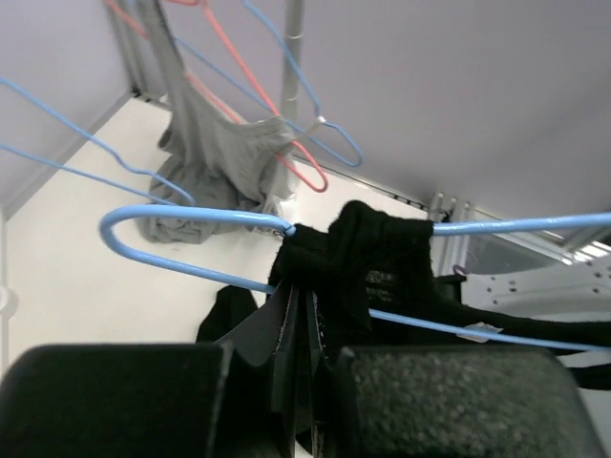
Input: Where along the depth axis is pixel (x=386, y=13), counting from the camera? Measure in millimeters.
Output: 556
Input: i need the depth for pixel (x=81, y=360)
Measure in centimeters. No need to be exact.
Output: 3
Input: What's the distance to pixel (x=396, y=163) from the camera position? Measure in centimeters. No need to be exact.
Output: 79
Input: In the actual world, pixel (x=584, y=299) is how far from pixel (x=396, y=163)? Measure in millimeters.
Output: 455
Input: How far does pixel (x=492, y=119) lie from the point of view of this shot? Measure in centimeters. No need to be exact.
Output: 63
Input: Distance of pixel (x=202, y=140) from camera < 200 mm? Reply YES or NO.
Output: NO
